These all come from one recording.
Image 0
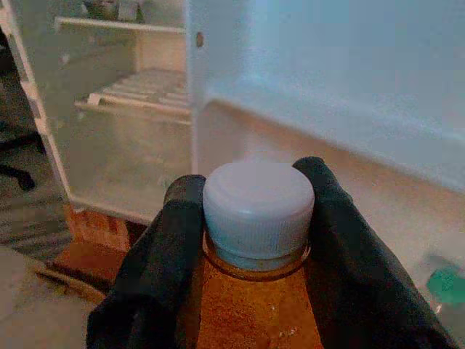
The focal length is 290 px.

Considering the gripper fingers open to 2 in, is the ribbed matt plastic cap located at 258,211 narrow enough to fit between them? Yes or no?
Yes.

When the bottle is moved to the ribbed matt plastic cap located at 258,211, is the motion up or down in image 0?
Up.

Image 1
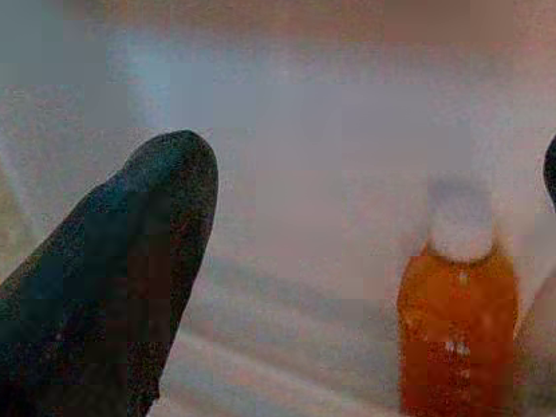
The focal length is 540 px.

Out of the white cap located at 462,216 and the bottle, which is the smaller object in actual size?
The white cap.

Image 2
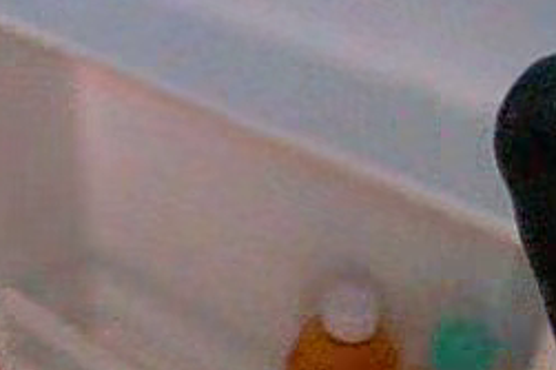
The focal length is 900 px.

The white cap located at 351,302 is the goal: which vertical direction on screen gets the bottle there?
Up.

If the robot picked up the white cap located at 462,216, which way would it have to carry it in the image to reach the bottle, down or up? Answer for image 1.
Down.

